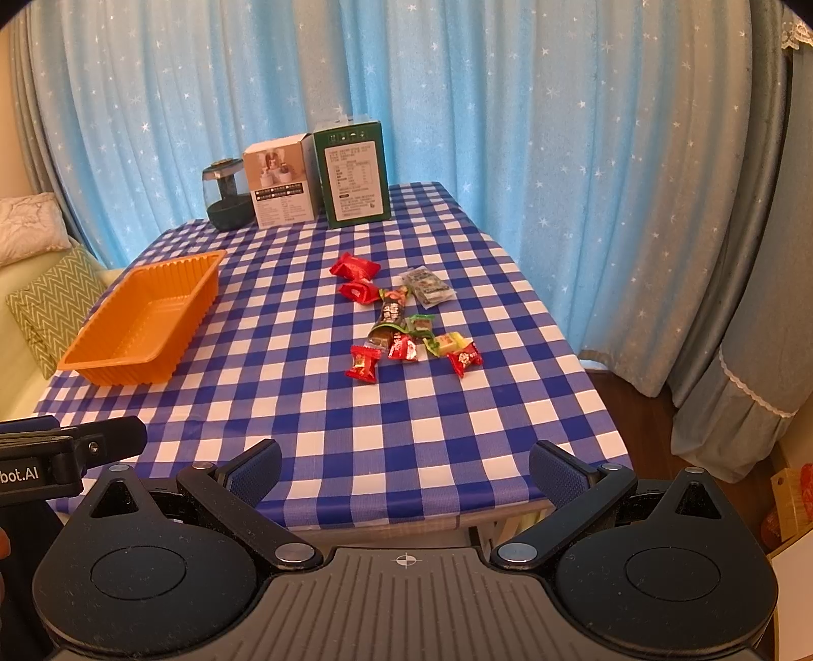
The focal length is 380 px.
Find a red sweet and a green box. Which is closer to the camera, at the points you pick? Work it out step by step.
Red sweet: pixel (351, 267), depth ≈ 55.2 cm
Green box: pixel (348, 145), depth ≈ 61.9 cm
Comparison: 55.2 < 61.9
Answer: red sweet
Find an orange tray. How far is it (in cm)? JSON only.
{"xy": [136, 338], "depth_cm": 50.8}
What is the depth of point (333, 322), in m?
0.49
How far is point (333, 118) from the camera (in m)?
0.81
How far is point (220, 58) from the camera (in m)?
0.75
